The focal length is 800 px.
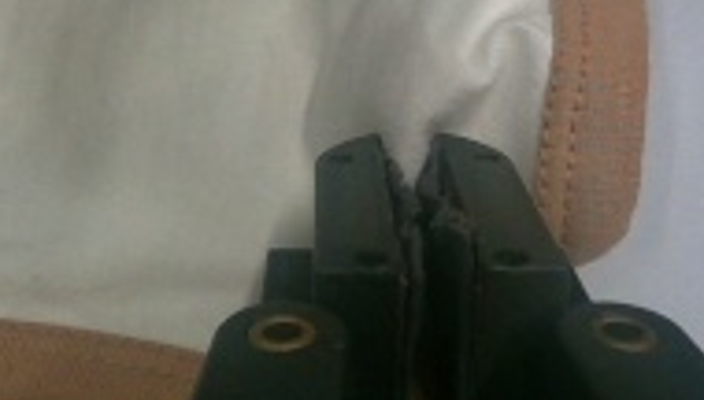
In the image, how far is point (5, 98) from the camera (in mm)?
108

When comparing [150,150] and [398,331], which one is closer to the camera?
[398,331]

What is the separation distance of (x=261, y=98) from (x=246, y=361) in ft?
0.16

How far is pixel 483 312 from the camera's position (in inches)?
3.01

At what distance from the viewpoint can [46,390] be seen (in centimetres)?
8.8

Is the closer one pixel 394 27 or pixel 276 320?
pixel 276 320

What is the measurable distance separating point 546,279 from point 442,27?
0.129 feet

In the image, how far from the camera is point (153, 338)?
0.303 ft

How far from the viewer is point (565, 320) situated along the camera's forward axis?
73mm

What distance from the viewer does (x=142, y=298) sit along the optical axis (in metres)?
0.10

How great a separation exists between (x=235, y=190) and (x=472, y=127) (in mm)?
31

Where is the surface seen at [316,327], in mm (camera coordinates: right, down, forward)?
(-3, 11, 72)

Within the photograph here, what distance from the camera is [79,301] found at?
3.72 inches

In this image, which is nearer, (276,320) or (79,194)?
(276,320)

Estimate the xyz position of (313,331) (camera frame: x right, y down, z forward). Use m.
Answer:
(-0.004, 0.012, 0.072)

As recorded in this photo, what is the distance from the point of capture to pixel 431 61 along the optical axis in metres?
0.10

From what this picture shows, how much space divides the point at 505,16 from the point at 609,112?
18 millimetres

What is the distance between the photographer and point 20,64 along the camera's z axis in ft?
0.36

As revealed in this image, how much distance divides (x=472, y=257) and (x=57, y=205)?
0.05 meters

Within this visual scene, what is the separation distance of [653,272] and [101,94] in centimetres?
7.8

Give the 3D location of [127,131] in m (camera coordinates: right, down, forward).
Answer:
(-0.030, -0.009, 0.105)
